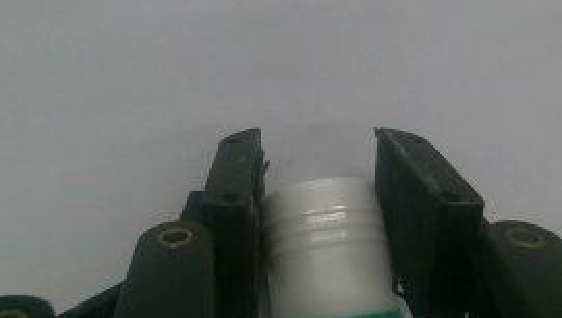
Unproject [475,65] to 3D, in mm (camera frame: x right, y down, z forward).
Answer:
(56, -27, 130)

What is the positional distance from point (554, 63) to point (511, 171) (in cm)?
3.8

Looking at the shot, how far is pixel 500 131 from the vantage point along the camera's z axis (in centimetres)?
12.3

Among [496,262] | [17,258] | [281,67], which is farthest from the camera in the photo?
[281,67]

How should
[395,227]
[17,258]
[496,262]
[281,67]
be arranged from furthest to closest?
1. [281,67]
2. [17,258]
3. [395,227]
4. [496,262]

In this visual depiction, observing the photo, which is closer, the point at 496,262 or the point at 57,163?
the point at 496,262

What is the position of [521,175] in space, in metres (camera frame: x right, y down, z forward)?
(0.063, 0.004, 0.119)

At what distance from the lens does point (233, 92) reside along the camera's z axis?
0.408ft

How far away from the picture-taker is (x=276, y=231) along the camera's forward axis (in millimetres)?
82

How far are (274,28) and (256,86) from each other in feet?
0.066

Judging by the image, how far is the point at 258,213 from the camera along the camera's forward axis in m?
0.083

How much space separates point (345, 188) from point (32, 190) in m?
0.081

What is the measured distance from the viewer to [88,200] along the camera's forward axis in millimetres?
112

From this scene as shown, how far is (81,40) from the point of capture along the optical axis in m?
0.129

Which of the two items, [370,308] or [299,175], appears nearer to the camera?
[370,308]

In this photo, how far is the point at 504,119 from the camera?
124 millimetres

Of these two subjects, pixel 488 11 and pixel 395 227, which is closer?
pixel 395 227

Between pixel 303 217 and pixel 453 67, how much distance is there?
0.251 ft

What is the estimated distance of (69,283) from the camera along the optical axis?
0.105 meters

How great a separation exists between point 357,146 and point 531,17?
7.0cm

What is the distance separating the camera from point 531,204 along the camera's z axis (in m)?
0.116

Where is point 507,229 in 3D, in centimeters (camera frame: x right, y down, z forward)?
(3.5, 1.1, 6.9)

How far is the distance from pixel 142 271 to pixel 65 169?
66 millimetres
